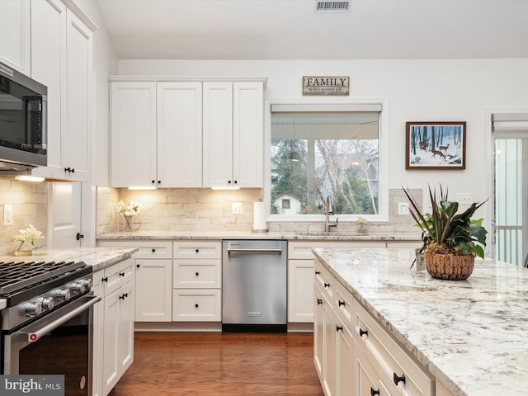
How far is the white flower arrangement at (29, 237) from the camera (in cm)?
230.7
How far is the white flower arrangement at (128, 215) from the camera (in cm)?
416.8
